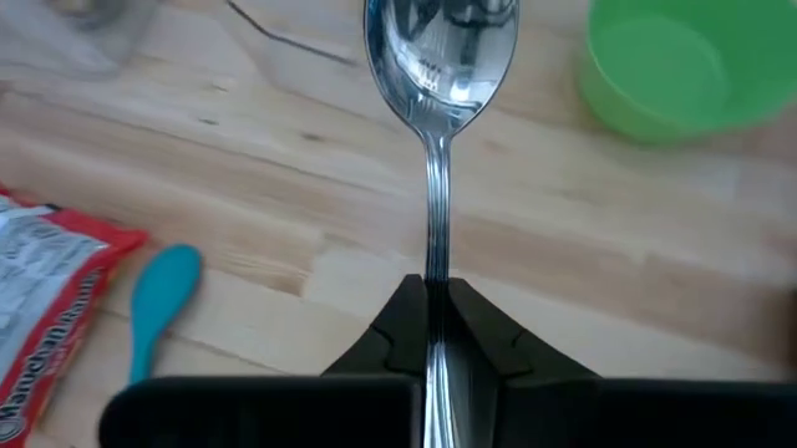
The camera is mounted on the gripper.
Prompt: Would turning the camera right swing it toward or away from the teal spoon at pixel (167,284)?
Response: Away from

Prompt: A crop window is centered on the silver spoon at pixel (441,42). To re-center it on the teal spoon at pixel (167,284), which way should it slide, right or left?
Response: Left

